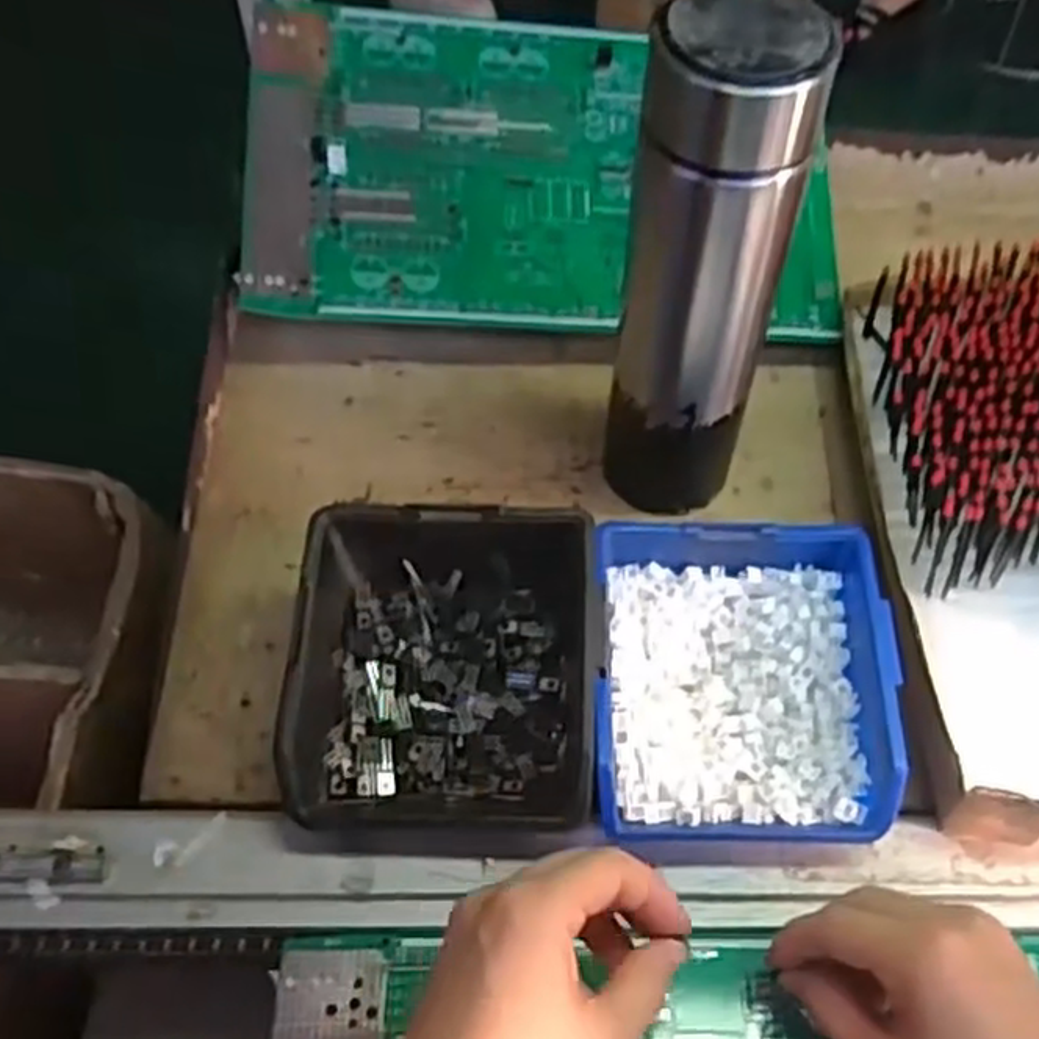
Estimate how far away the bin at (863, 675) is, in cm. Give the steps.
Endpoints: (752, 524), (752, 843)
Real span: about 13.4 cm
Span in the image = 843 - 524 = 319 px
Focal length: about 1050 px
Depth = focal length * real span / span in the image = 1050 * 13.4 / 319 = 44.1 cm
